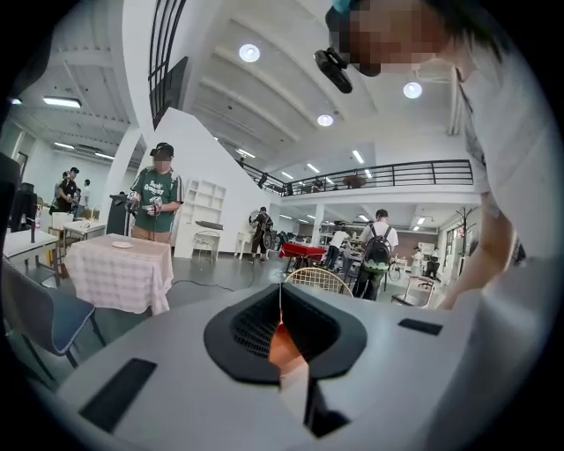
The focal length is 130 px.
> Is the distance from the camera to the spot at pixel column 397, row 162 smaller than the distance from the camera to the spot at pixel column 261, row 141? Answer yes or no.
yes
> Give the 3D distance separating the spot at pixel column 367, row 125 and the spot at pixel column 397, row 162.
1.64 m
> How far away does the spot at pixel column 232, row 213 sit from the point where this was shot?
3.55 m
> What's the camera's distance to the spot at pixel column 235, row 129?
4.70 m
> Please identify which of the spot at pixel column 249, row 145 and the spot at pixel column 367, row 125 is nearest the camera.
the spot at pixel column 367, row 125
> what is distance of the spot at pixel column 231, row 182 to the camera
3.47 m
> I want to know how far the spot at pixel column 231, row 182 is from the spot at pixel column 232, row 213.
0.86 m
